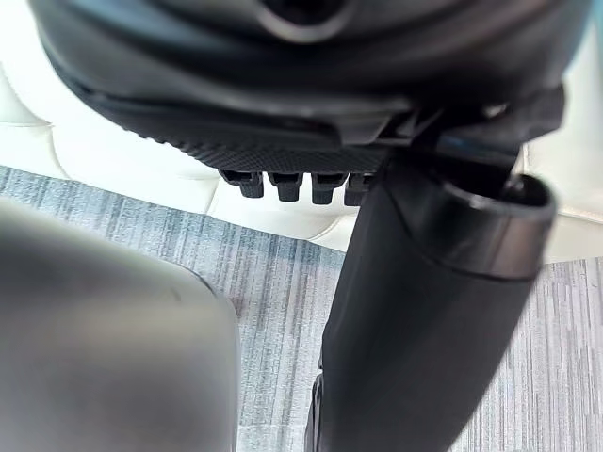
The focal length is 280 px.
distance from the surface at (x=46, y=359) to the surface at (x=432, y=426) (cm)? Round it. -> approximately 14 centimetres
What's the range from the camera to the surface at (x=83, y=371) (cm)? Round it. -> approximately 11 centimetres
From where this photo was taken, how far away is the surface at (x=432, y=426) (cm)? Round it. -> approximately 5 centimetres
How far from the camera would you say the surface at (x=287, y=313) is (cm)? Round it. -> approximately 64 centimetres
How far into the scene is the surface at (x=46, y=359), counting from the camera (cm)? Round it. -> approximately 11 centimetres
